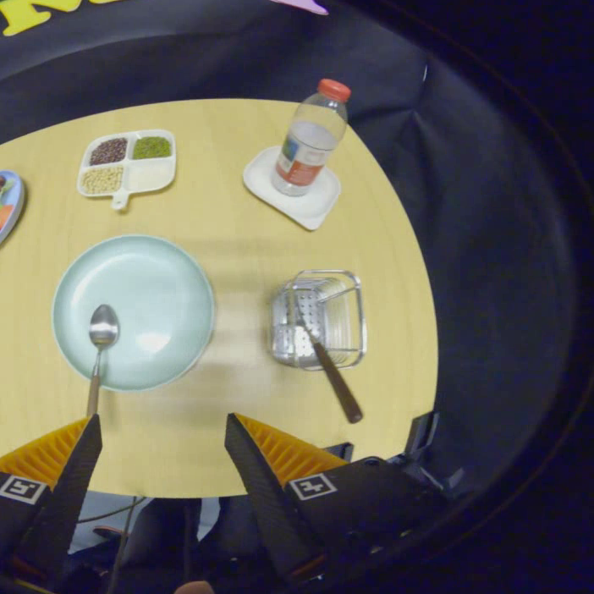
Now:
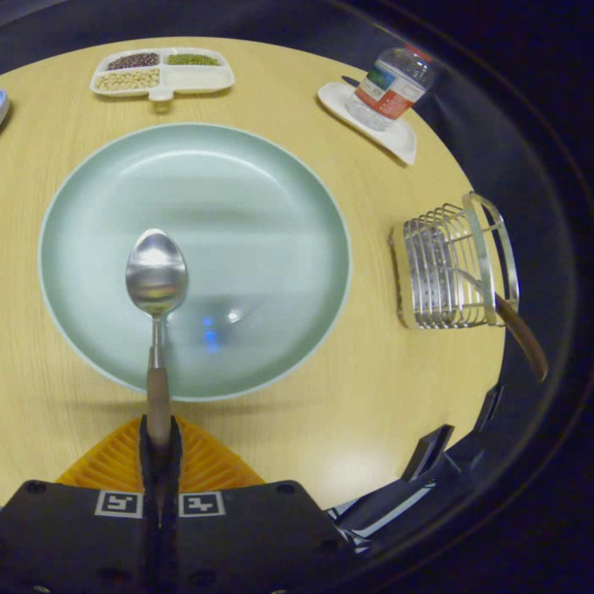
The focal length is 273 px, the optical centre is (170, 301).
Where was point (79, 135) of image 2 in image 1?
[71, 233]
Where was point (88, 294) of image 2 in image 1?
[75, 338]
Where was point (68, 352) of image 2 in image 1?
[65, 366]
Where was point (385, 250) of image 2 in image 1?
[264, 307]
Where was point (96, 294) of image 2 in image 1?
[79, 338]
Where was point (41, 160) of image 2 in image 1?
[49, 250]
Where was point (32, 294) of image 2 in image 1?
[48, 335]
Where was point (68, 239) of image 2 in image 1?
[65, 309]
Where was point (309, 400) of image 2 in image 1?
[193, 403]
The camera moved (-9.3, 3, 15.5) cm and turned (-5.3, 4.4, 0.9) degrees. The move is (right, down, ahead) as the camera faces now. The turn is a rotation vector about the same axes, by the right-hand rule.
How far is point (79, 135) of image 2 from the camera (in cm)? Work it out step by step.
In image 1: (71, 233)
Lens distortion: too large to triangulate
Depth ≈ 19.7 cm
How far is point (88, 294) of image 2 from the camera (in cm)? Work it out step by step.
In image 1: (75, 338)
Lens distortion: too large to triangulate
Depth ≈ 16.9 cm
